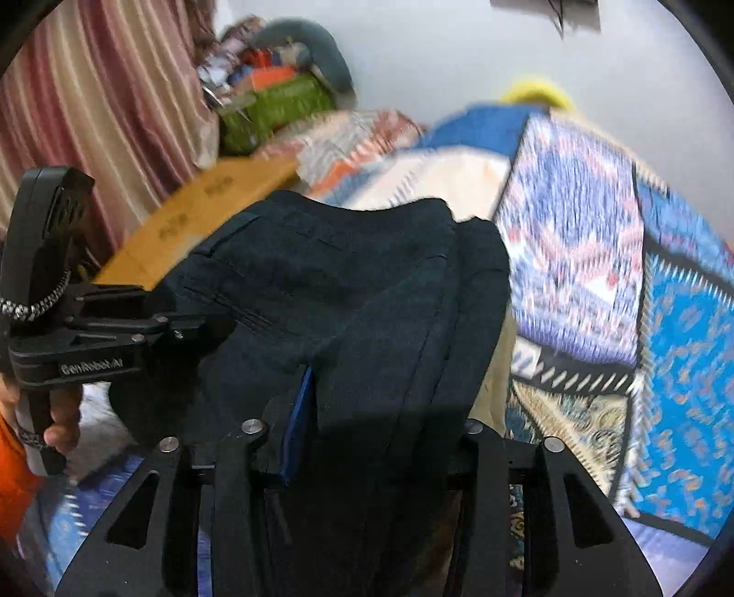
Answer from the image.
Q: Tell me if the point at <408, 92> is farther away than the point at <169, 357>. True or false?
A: true
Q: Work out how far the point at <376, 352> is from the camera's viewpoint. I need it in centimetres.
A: approximately 11.6 centimeters
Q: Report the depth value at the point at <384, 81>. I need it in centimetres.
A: approximately 103.8 centimeters
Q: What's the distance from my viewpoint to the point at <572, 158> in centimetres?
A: approximately 24.6 centimeters
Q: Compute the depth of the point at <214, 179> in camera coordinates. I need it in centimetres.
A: approximately 58.4 centimeters
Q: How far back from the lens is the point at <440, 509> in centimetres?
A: approximately 7.5 centimeters
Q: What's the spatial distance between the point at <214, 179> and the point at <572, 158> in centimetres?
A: approximately 72.3 centimeters
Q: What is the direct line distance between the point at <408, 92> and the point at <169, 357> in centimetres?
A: approximately 139.1 centimeters
